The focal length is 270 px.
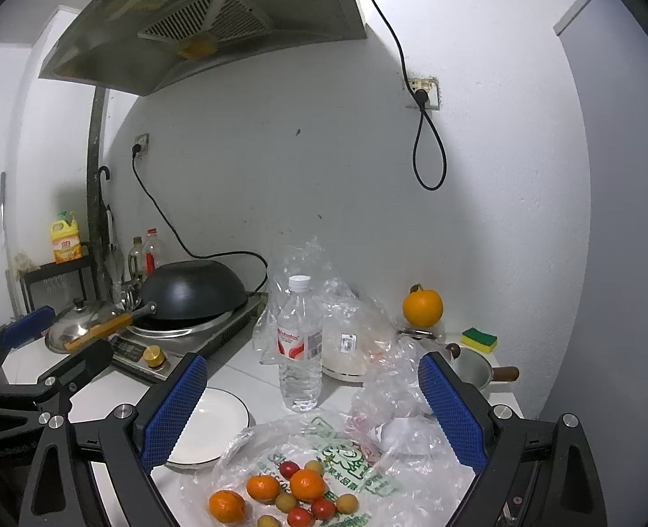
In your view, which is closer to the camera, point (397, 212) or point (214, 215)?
point (397, 212)

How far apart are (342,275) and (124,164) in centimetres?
100.2

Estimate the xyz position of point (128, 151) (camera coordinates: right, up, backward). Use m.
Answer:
(-0.805, 0.480, -0.858)

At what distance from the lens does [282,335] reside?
39.1cm

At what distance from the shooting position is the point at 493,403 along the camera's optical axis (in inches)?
15.20

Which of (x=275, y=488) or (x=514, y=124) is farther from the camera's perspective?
(x=514, y=124)

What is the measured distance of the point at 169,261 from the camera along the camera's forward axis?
0.818 metres

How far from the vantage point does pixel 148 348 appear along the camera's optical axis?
0.403m

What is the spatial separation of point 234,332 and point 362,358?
341 millimetres

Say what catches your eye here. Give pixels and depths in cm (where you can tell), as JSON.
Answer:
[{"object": "printed plastic bag", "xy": [361, 479], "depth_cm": 27.0}, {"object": "small pan", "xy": [477, 372], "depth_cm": 40.9}, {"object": "sponge", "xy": [478, 339], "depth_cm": 58.9}, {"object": "water bottle", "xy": [299, 345]}]

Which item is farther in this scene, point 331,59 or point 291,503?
point 331,59

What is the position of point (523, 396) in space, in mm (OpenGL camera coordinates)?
(652, -417, -634)

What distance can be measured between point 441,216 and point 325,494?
62.2cm

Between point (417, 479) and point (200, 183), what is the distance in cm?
91.4

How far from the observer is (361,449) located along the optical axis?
31.0 cm

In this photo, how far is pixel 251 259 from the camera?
2.585ft

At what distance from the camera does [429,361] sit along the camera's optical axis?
0.103 m

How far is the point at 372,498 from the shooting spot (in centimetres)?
23.6
